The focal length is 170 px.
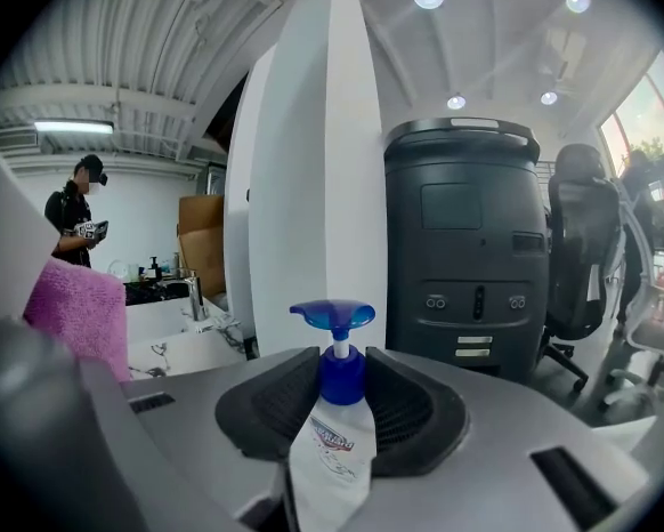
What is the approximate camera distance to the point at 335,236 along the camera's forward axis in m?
0.23

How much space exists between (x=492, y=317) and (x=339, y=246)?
1.463 feet

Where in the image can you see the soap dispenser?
(331, 435)

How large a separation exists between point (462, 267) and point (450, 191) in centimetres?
19.7

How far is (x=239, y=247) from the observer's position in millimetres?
1017

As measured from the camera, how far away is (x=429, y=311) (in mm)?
409

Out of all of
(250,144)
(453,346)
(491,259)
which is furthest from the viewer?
(250,144)

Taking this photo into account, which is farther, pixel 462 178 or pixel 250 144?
pixel 250 144

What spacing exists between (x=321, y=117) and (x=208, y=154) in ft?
10.77

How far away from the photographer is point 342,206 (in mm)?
245

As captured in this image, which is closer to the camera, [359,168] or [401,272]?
[359,168]

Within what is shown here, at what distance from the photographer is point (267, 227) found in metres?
0.29

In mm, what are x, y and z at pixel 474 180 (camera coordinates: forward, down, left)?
(334, -218, -359)

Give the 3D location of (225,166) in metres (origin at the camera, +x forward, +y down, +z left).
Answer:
(1.613, -1.108, 1.199)

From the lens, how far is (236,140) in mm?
935

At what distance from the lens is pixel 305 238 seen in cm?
24.0

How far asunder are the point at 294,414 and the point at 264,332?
29.4 cm

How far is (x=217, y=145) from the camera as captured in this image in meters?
2.02
